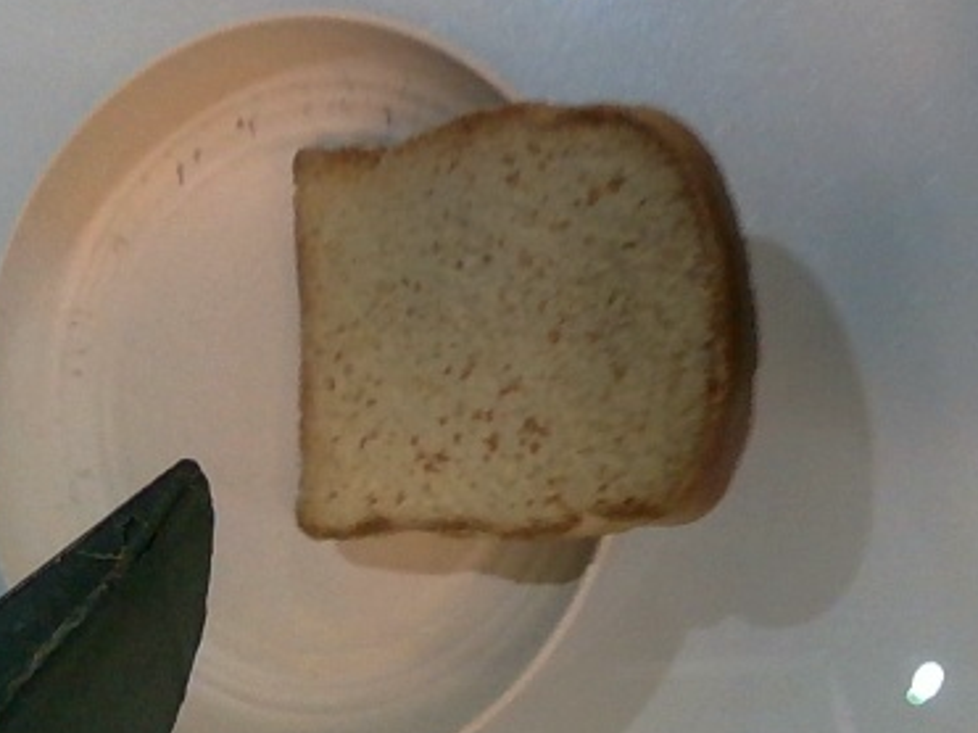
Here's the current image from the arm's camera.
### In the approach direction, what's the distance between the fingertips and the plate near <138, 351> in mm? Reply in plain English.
The plate near <138, 351> is 209 mm ahead.

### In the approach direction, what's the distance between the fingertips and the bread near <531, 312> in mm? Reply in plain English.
The bread near <531, 312> is 146 mm ahead.

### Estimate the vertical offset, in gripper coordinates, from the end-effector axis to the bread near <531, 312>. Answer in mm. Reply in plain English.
Move the gripper 71 mm down.

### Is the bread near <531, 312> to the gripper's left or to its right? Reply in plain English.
Left, that's it.

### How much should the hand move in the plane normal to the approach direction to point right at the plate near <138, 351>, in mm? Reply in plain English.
Move the gripper 147 mm left and 127 mm down.

